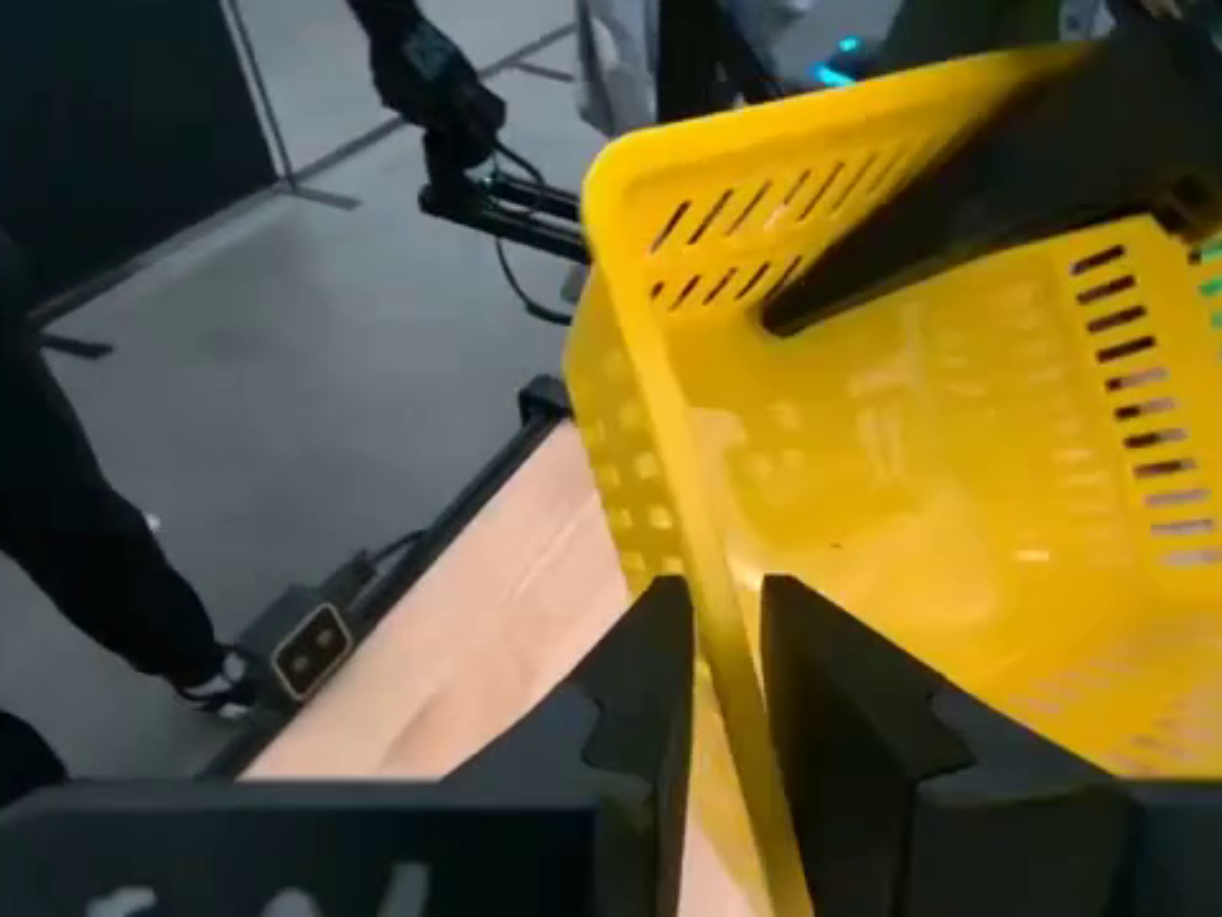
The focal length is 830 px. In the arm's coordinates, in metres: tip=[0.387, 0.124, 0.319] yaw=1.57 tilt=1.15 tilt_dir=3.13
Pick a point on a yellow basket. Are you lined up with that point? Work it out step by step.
Yellow basket: at (1065, 457)
Spot straight below the gripper: (733, 605)
Error right in the picture: about 0.093 m
Error up in the picture: about 0.082 m
Picture right, in the arm's axes = (cos(yaw), sin(yaw)) = (cos(1.57), sin(1.57)) = (0.001, 1.000)
Picture up, in the arm's axes = (-sin(yaw), cos(yaw)) = (-1.000, 0.001)
Move = error right * picture right + error up * picture up = 0.093 * (0.001, 1.000) + 0.082 * (-1.000, 0.001) = (-0.082, 0.093) m
Target = tip + move = (0.387, 0.124) + (-0.082, 0.093) = (0.305, 0.217) m
Distance to move = sqrt((-0.082)^2 + 0.093^2) = 0.124 m
Lined up (within 0.02 m)? 0.124 >= 0.02, so no
